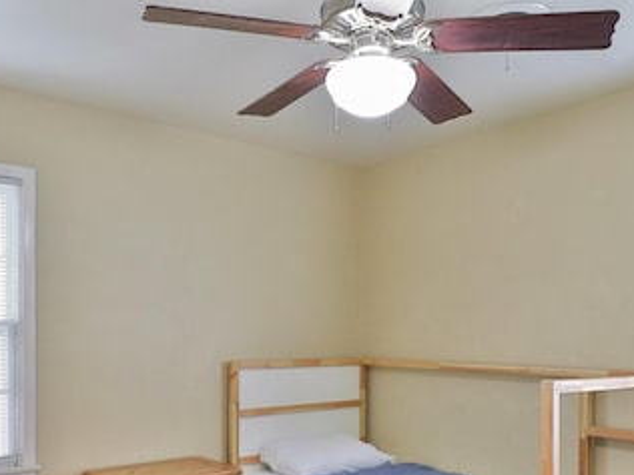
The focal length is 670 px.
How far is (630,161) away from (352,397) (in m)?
2.12

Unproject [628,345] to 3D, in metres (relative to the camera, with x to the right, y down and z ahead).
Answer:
(1.44, 0.51, 3.10)

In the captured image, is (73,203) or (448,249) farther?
(448,249)

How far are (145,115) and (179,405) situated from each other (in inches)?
61.7

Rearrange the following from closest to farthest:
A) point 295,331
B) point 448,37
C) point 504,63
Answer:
point 448,37 < point 504,63 < point 295,331

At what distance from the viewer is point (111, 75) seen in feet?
9.94

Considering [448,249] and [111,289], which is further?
[448,249]

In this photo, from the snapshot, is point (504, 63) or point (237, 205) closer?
point (504, 63)

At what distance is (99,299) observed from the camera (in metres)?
3.35

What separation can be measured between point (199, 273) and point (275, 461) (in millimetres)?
1140

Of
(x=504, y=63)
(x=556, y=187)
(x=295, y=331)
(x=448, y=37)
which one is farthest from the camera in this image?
(x=295, y=331)

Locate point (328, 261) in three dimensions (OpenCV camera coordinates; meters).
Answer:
(0.07, 0.17, 4.43)

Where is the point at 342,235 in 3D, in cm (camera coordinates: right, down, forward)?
(16, 0, 454)

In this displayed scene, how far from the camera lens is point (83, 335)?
10.7 ft

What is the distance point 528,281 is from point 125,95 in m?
2.25

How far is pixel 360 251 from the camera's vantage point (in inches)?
182

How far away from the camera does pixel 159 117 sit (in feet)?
11.8

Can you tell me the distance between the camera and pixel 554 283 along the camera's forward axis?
343 centimetres

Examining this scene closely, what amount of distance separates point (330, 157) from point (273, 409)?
1.65 metres

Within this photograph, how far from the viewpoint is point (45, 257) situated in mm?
3195

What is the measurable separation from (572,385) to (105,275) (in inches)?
89.5

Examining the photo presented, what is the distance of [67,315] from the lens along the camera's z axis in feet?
10.6

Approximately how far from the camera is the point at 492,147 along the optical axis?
3.80 meters
